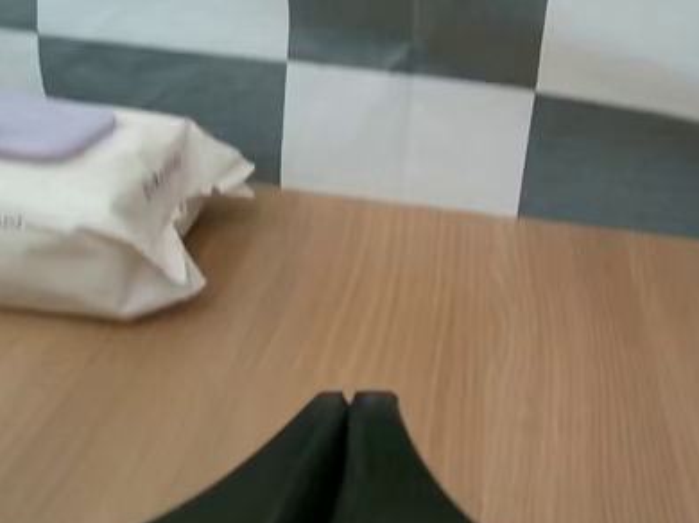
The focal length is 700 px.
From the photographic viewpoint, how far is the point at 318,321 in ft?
1.175

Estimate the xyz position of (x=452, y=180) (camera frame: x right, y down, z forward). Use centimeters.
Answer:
(6.7, -5.3, 44.6)

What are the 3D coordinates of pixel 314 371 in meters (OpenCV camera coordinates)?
(-0.015, 0.051, 0.329)

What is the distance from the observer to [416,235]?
0.425 metres

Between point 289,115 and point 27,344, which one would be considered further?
point 289,115

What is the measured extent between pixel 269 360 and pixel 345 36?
20.2cm

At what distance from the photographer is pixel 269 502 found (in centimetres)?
7.7

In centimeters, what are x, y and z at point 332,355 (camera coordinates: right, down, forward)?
(-0.7, 4.5, 33.8)

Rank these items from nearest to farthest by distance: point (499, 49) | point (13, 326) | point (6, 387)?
1. point (6, 387)
2. point (13, 326)
3. point (499, 49)

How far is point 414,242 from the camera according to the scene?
1.377ft

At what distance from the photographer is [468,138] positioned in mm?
431

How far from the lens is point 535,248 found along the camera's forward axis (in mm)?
417

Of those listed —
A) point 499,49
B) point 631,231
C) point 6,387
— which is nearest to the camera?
point 6,387

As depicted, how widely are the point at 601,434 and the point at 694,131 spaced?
0.662 feet

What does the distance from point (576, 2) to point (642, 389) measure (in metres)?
0.209

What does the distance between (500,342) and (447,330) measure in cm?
2.8

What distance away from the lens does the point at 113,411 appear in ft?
1.014

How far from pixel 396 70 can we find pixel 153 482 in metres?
0.266

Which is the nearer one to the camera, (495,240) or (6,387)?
(6,387)

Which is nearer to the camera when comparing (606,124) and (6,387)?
(6,387)

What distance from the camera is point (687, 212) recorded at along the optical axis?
420 millimetres

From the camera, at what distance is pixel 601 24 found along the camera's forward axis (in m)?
0.366

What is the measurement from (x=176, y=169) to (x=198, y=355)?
3.94 inches
